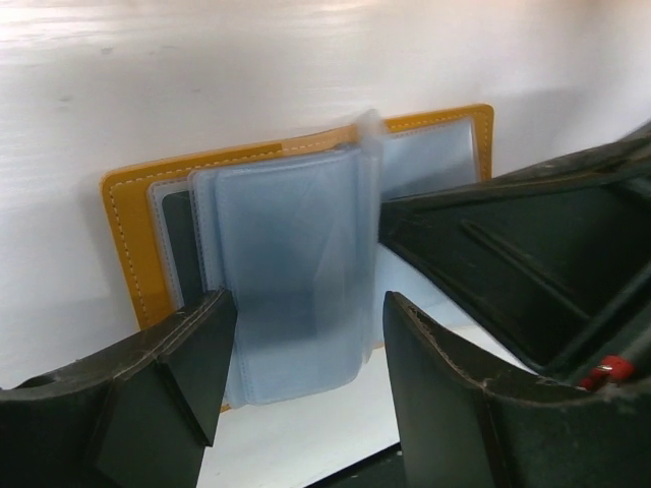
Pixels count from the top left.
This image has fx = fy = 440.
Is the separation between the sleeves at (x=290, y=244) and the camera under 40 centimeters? yes
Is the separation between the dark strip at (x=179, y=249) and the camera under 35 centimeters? yes
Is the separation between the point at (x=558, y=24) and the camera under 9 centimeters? no
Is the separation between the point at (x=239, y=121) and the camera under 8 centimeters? no
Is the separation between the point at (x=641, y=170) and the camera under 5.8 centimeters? no
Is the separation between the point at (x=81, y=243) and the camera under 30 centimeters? yes
